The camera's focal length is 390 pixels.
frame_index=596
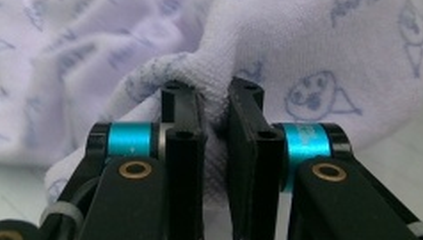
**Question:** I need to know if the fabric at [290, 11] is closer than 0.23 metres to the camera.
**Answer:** yes

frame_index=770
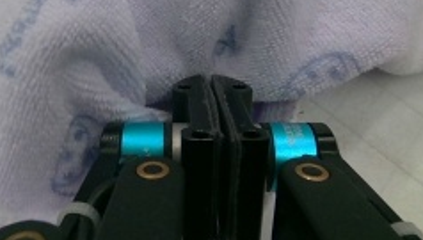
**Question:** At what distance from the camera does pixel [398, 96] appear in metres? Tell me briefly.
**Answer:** 0.133 metres, roughly.

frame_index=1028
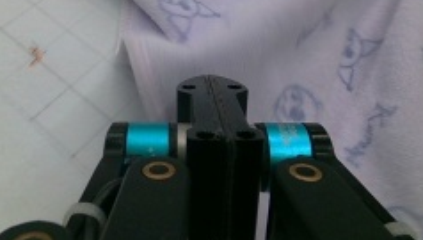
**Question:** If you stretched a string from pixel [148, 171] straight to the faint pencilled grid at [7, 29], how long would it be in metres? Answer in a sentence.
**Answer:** It comes to 0.132 metres.

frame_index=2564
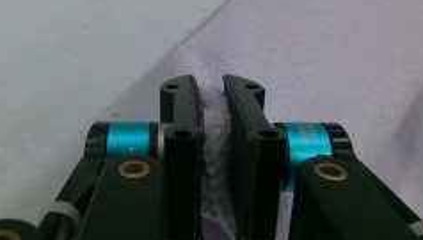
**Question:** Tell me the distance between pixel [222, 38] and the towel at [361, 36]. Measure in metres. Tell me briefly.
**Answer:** Somewhere around 0.072 metres.

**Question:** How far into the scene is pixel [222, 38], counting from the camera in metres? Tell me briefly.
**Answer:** Maybe 0.173 metres.

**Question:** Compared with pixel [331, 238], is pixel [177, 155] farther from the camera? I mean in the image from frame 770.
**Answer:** yes

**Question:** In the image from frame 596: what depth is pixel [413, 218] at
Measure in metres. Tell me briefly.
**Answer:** Roughly 0.071 metres from the viewpoint.

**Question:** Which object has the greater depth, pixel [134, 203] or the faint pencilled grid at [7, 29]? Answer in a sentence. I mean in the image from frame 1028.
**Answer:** The more distant is the faint pencilled grid at [7, 29].

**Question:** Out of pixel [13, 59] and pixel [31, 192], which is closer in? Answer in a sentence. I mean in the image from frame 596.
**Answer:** Pretty sure it's pixel [31, 192].

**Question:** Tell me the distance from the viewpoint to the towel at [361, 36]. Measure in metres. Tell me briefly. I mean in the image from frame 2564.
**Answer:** Maybe 0.196 metres.

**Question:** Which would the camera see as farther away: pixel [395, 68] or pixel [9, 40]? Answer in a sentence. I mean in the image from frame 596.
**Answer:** Pixel [9, 40] sits farther back.

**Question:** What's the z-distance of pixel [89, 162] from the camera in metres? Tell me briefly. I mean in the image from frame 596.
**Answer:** Roughly 0.080 metres from the viewpoint.

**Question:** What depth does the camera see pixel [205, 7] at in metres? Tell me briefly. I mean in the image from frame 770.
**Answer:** 0.101 metres from the camera.

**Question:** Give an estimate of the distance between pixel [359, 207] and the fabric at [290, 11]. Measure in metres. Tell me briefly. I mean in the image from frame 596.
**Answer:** Estimated: 0.071 metres.

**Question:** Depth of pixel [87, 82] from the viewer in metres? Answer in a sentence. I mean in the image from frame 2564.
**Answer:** The camera is 0.157 metres from pixel [87, 82].

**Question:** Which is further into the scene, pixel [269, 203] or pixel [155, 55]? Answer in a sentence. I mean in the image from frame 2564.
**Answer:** That's pixel [155, 55].

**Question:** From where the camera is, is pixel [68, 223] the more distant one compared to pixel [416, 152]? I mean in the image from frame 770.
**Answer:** no

